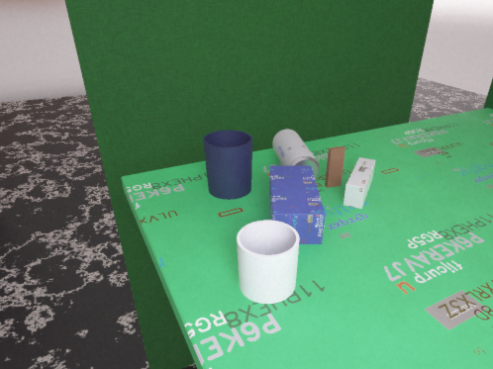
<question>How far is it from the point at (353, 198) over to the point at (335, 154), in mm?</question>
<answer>78</answer>
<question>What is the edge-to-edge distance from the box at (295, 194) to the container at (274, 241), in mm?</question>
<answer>37</answer>
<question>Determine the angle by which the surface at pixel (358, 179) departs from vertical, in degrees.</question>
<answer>90</answer>
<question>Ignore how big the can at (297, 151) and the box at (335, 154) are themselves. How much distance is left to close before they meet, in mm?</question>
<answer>10</answer>
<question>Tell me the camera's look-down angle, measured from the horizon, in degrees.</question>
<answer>28</answer>
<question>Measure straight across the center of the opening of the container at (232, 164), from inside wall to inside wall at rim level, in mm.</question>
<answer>66</answer>
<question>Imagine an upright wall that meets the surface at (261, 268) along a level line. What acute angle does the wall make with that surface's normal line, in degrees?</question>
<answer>89</answer>
